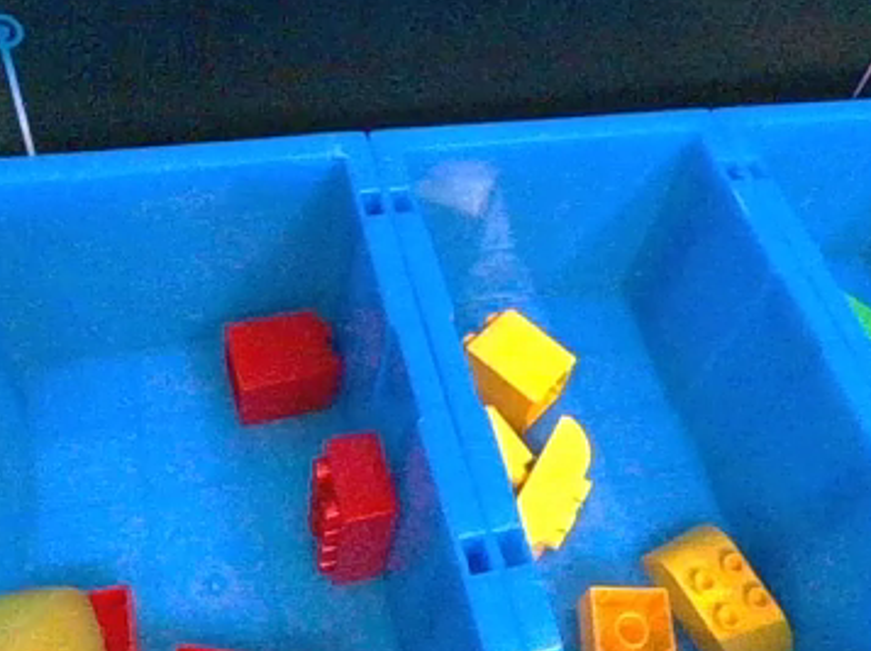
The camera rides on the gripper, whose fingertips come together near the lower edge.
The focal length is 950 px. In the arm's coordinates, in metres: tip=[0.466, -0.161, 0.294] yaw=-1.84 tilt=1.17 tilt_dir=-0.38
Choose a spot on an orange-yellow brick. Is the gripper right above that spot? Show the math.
Orange-yellow brick: pixel (720, 601)
Where the gripper would land: below the image
Error right in the image ≈ 0.138 m
Error up in the image ≈ 0.110 m
Image right, in the arm's axes = (cos(yaw), sin(yaw)) = (cos(-1.84), sin(-1.84)) = (-0.266, -0.964)
Image up, in the arm's axes = (-sin(yaw), cos(yaw)) = (0.964, -0.266)
Move = error right × image right + error up × image up = 0.138 × (-0.266, -0.964) + 0.110 × (0.964, -0.266) = (0.069, -0.162) m
New position = tip + move = (0.466, -0.161) + (0.069, -0.162) = (0.535, -0.323) m
Distance to move = √(0.069² + (-0.162)²) = 0.176 m
Lined up (within 0.02 m)? 0.176 ≥ 0.02, so no
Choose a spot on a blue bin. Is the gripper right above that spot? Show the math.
Blue bin: pixel (81, 454)
Where the gripper would land: below the image
Error right in the image ≈ -0.118 m
Error up in the image ≈ 0.155 m
Image right, in the arm's axes = (cos(yaw), sin(yaw)) = (cos(-1.84), sin(-1.84)) = (-0.266, -0.964)
Image up, in the arm's axes = (-sin(yaw), cos(yaw)) = (0.964, -0.266)
Move = error right × image right + error up × image up = -0.118 × (-0.266, -0.964) + 0.155 × (0.964, -0.266) = (0.181, 0.073) m
New position = tip + move = (0.466, -0.161) + (0.181, 0.073) = (0.647, -0.088) m
Distance to move = √(0.181² + 0.073²) = 0.195 m
Lined up (within 0.02 m)? 0.195 ≥ 0.02, so no
